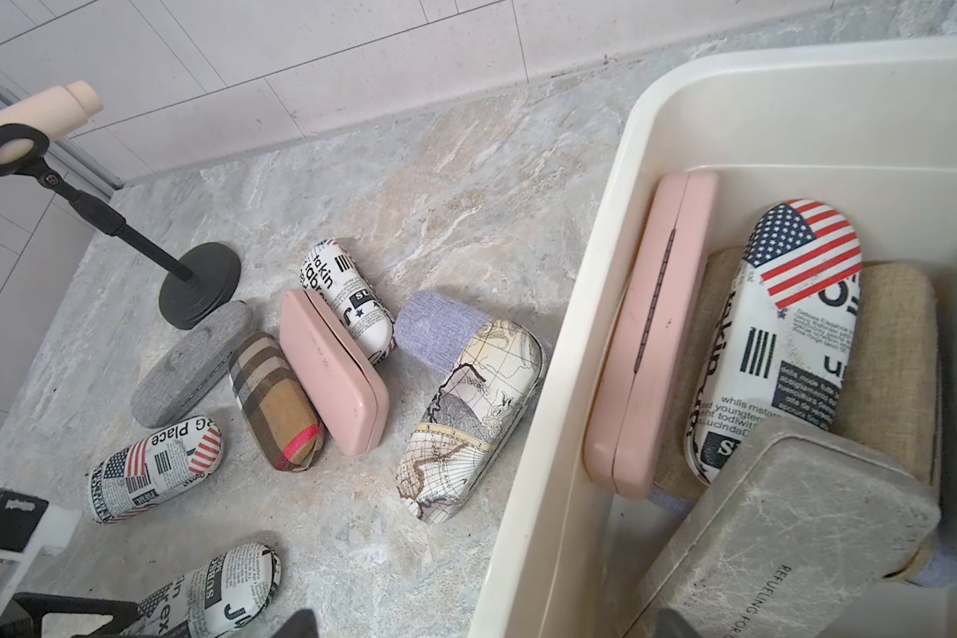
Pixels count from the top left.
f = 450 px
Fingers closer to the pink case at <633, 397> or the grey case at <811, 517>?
The pink case.

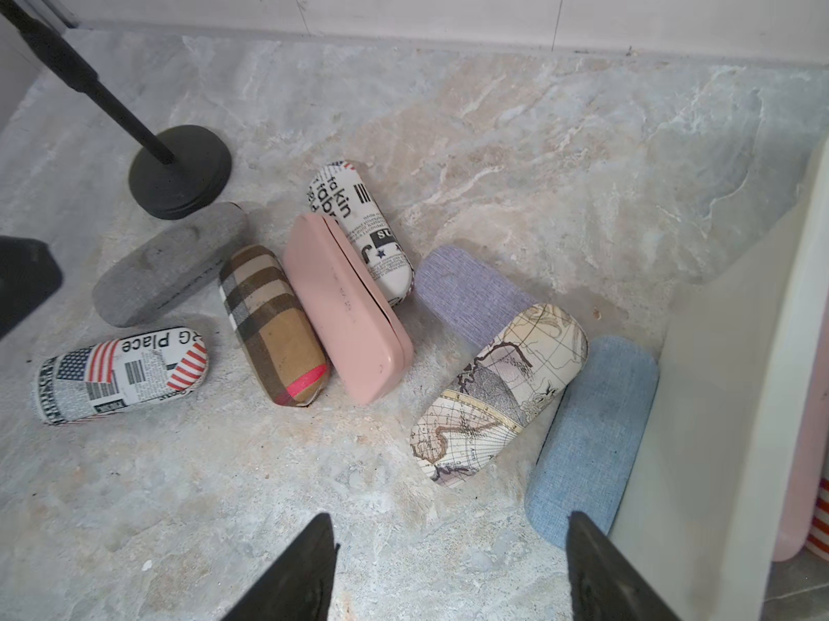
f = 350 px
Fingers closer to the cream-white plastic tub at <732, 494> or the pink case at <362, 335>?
The cream-white plastic tub.

